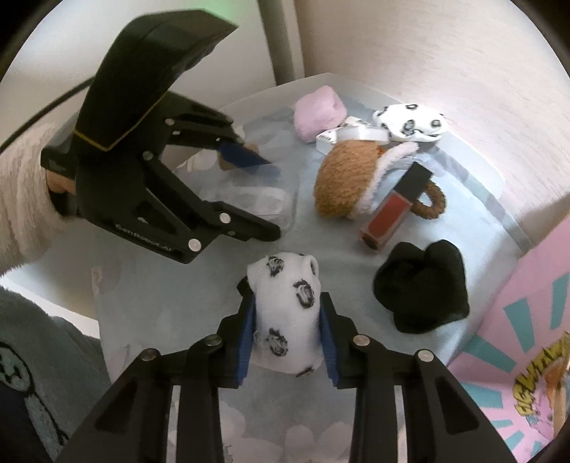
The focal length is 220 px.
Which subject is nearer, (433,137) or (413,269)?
(413,269)

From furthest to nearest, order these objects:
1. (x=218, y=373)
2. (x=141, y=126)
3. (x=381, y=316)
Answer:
(x=381, y=316)
(x=141, y=126)
(x=218, y=373)

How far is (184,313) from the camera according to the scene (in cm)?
13.3

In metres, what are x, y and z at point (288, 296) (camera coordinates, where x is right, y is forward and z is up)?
(0.002, 0.103, -0.027)

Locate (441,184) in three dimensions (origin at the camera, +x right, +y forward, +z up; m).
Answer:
(0.151, 0.165, 0.053)

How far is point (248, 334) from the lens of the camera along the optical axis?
0.09m

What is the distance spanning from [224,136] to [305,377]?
17.1 centimetres

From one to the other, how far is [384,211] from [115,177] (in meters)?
0.16

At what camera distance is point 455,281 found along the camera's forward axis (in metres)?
0.09

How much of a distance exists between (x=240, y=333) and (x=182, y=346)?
73mm

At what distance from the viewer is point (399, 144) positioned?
155 millimetres

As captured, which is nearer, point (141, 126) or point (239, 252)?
point (141, 126)

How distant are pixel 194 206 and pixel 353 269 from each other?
0.10m

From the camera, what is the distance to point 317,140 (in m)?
0.19

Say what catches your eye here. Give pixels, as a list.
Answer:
- brown hair tie (435,201)

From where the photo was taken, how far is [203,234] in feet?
0.34

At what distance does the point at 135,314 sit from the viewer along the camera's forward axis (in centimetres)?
13.1

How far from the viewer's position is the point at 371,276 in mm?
139
